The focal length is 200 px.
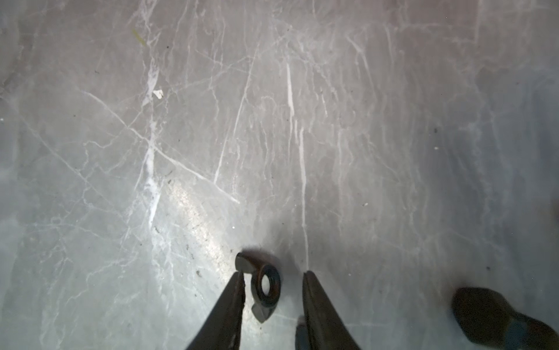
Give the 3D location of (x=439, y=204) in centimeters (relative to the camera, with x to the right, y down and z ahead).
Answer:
(9.9, 1.9, 11.6)

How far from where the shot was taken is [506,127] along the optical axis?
0.378 feet

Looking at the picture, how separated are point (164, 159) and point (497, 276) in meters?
0.213

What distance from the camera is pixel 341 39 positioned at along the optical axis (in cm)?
12.7

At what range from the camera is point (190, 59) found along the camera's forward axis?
0.136m

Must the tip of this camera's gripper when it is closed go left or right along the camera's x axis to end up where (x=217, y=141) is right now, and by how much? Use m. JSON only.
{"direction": "left", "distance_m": 0.036}

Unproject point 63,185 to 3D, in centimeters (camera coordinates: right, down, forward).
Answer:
(-15.1, 1.1, 14.1)

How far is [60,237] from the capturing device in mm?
139

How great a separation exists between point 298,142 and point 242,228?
6.3 cm

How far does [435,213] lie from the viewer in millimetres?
116

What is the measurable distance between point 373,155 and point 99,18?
0.215m

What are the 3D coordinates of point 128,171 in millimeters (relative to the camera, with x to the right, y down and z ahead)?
(-101, 1, 136)

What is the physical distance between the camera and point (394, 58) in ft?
0.404

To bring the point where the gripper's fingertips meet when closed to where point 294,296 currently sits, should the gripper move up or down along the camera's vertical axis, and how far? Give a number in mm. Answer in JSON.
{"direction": "down", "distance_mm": 23}

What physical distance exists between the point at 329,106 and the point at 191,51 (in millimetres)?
101

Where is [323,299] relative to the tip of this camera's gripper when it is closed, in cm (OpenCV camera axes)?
(2.0, -0.5, -2.1)

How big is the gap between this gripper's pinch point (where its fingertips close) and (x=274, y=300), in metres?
0.030

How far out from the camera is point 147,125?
137mm

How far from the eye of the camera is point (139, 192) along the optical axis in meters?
0.135

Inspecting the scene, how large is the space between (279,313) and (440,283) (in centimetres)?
9.7

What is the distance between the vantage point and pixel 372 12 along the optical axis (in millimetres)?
126

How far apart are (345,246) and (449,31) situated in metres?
0.140
